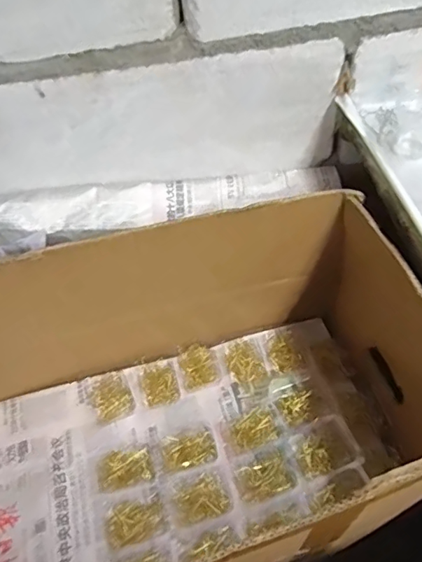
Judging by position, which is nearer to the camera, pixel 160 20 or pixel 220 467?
pixel 160 20

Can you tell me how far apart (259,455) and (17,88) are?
21.85 inches

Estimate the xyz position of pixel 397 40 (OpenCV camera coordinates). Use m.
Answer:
(0.230, -0.297, 0.602)

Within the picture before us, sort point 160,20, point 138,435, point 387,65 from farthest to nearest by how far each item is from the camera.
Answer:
1. point 138,435
2. point 387,65
3. point 160,20

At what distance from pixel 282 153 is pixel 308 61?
0.136 meters

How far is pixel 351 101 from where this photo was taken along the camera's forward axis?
2.106 ft

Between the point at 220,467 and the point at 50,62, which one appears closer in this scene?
the point at 50,62

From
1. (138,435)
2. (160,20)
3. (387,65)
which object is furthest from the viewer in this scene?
(138,435)

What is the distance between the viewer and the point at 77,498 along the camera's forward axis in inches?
25.19

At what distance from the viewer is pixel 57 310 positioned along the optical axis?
639 mm

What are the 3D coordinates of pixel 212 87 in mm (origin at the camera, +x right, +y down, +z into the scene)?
(2, -243, 617)

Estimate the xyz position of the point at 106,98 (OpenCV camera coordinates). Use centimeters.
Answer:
(-12.9, -22.5, 61.0)

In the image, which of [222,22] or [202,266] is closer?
[222,22]

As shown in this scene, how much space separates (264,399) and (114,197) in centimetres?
35.9

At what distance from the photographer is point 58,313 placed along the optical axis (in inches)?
25.37

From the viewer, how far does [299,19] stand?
1.859ft

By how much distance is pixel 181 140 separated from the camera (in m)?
0.667

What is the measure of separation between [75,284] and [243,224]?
220mm

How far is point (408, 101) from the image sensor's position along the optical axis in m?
0.644

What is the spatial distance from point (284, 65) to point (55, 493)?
617 mm

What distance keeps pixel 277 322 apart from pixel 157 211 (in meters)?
0.272

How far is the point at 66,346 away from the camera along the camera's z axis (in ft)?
2.302

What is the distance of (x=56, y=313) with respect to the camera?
644 mm
